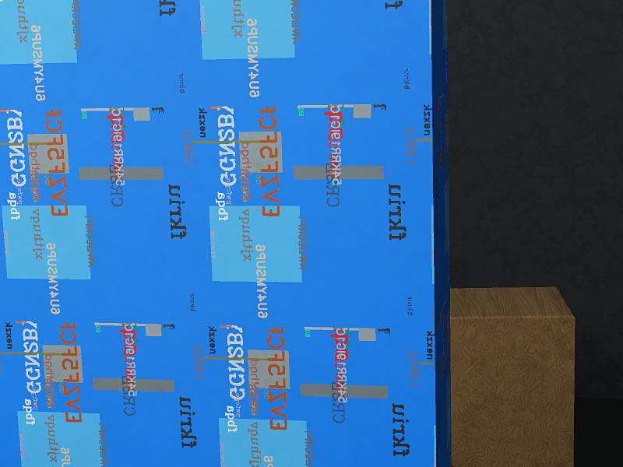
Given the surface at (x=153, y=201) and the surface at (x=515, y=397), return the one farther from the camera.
the surface at (x=515, y=397)
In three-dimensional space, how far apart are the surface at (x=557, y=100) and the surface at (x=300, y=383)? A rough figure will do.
Somewhere around 310 cm.
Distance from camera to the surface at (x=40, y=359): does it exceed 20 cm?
yes
